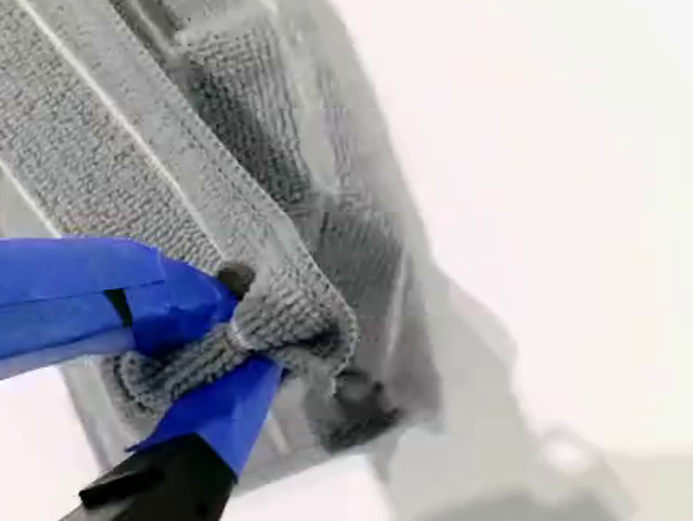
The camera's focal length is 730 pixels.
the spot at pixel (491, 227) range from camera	15 cm
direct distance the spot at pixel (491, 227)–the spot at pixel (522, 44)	4 cm
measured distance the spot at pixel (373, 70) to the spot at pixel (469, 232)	4 cm
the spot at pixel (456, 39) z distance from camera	15 cm
